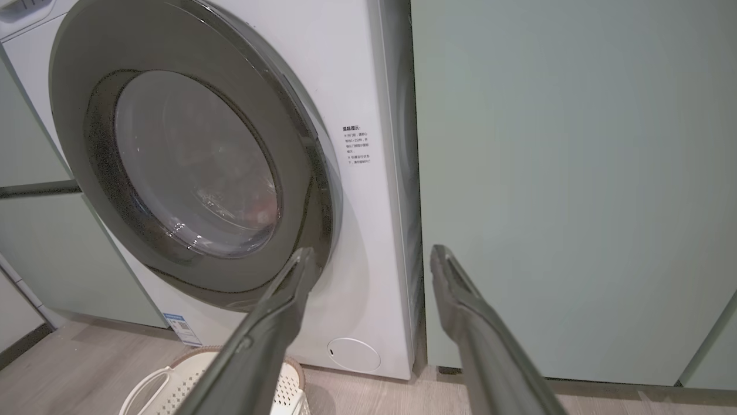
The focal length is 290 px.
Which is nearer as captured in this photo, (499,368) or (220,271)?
(499,368)

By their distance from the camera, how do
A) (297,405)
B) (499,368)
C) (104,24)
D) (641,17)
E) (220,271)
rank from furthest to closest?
(220,271) → (297,405) → (104,24) → (641,17) → (499,368)

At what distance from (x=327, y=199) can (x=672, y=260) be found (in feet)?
1.443

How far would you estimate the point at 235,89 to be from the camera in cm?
33.6

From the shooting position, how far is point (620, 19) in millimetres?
247

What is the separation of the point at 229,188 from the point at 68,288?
2.379 ft

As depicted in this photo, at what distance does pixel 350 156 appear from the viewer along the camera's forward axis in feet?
1.173

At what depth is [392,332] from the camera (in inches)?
19.95

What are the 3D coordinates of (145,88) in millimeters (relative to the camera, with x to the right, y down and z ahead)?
(-323, -173, 404)

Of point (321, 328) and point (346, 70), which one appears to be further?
point (321, 328)

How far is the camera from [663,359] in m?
0.416

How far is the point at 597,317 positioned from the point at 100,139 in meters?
0.804

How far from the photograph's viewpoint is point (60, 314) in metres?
0.954

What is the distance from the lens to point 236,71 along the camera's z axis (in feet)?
1.045

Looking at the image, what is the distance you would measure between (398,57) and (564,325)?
44.5 cm

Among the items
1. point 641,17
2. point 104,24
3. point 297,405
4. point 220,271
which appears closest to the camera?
point 641,17

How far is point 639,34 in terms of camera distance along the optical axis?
248mm

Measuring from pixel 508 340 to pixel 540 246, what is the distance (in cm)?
35.7

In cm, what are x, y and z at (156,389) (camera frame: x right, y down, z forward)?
(-38.8, 33.4, 50.8)

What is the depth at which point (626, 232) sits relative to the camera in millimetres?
336

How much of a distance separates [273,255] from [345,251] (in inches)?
4.71

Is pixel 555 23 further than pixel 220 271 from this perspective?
No

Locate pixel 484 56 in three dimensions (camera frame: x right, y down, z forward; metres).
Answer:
(0.117, -0.151, 0.285)
